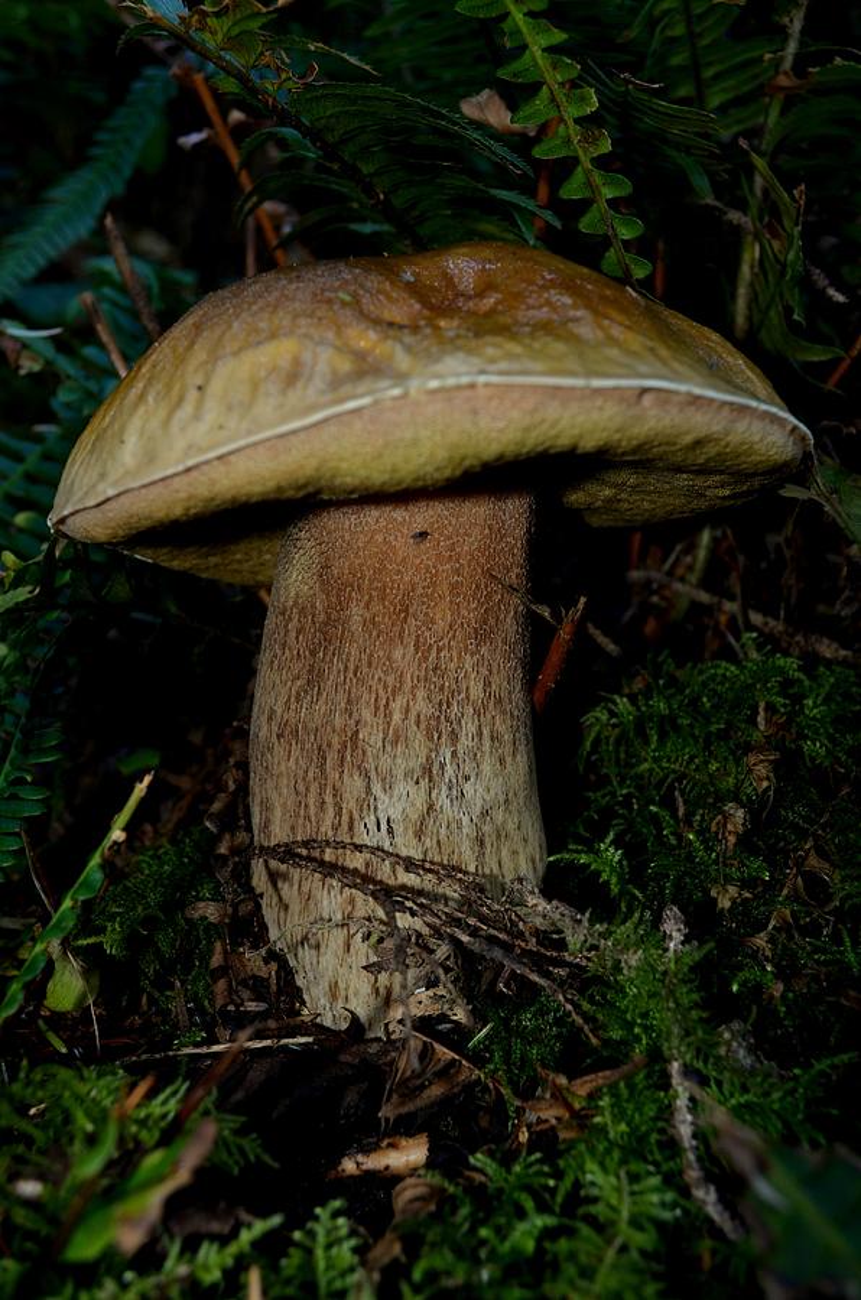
* **the mushroom width estimate:** 6 inches
* **approx. length of the mushroom cap at [415, 405]:** 5 inches
* **line length the mushroom cap at [415, 405] to the textured mushroom stalk at [390, 722]:** 3 inches
* **camera range to the mushroom:** 10 inches
* **camera proximity the textured mushroom stalk vs the mushroom cap at [415, 405]:** the mushroom cap
